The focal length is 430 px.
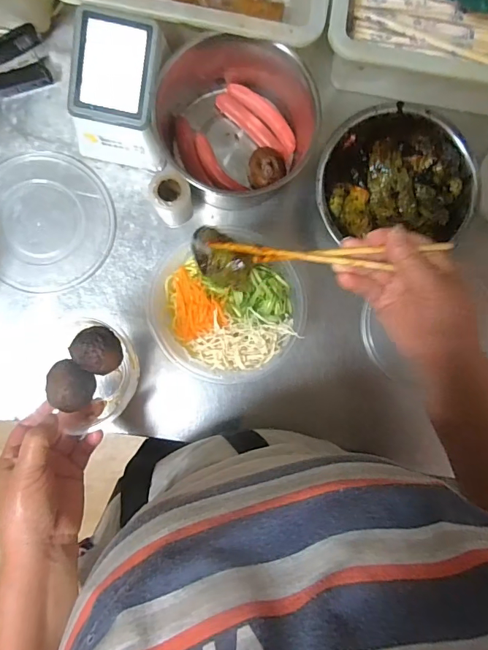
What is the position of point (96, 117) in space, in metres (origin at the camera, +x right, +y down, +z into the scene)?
(-0.153, -0.215, 0.446)

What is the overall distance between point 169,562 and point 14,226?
427mm

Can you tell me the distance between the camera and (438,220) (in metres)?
0.505

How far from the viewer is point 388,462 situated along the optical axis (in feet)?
1.053

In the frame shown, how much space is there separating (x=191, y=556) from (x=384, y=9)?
1.925 ft

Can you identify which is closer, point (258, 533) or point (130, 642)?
point (130, 642)

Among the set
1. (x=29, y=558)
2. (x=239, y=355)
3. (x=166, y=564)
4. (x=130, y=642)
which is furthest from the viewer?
(x=239, y=355)

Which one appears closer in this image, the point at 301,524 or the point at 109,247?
the point at 301,524

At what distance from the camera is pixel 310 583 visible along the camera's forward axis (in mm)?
238

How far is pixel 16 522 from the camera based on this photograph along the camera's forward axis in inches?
13.17

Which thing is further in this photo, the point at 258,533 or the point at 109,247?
the point at 109,247

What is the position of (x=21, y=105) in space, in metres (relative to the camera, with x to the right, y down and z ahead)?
(-0.266, -0.263, 0.517)

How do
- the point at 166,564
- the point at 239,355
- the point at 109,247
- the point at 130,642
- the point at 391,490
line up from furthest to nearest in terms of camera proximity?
1. the point at 109,247
2. the point at 239,355
3. the point at 391,490
4. the point at 166,564
5. the point at 130,642

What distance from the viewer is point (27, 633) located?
1.078ft

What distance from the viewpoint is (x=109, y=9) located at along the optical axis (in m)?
0.424

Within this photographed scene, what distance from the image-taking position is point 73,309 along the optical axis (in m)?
0.526

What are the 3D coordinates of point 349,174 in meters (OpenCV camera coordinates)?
(0.132, -0.188, 0.541)

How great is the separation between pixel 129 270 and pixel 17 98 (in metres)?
0.241

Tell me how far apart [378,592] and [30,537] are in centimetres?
26.1

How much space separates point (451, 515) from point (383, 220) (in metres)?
0.354

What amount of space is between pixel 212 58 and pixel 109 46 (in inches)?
7.93

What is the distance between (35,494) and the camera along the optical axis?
0.342 meters

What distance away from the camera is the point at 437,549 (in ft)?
0.832
